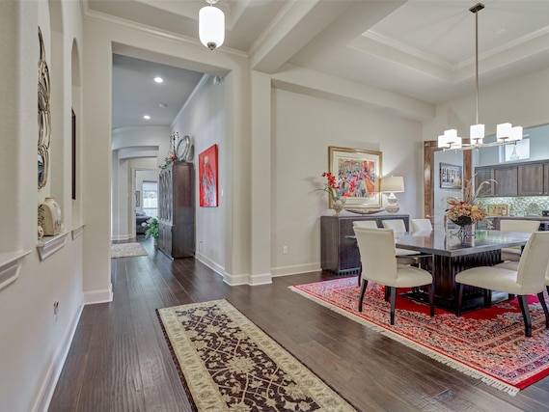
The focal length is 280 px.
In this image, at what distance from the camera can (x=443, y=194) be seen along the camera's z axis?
6.33m

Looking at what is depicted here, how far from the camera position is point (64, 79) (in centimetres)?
208

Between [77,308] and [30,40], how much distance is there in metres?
2.29

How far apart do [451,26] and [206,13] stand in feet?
10.6

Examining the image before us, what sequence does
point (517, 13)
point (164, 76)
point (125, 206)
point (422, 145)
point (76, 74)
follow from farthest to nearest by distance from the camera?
point (125, 206)
point (422, 145)
point (164, 76)
point (517, 13)
point (76, 74)

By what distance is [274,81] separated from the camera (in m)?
4.17

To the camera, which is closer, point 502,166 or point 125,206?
point 502,166

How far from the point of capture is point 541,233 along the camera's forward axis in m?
2.33

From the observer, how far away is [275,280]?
13.5 ft

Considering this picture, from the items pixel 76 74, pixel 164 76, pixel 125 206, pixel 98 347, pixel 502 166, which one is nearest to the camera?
pixel 98 347

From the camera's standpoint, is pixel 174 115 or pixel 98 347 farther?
pixel 174 115

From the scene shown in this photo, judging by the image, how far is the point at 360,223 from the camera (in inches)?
162

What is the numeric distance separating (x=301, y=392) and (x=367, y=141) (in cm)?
476

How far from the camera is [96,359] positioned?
1.93m

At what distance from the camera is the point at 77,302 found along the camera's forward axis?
2595 millimetres

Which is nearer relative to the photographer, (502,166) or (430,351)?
(430,351)

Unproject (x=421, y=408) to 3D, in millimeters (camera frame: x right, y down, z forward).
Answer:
(775, 1077, 1543)

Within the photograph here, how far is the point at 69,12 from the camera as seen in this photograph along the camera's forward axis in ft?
7.45

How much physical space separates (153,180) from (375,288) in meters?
12.1

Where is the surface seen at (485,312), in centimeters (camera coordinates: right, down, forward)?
(210, 106, 292)

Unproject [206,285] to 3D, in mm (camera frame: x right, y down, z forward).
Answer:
(-923, 1072, 3794)

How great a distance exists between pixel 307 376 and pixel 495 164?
858 cm

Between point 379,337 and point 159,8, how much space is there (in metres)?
3.84
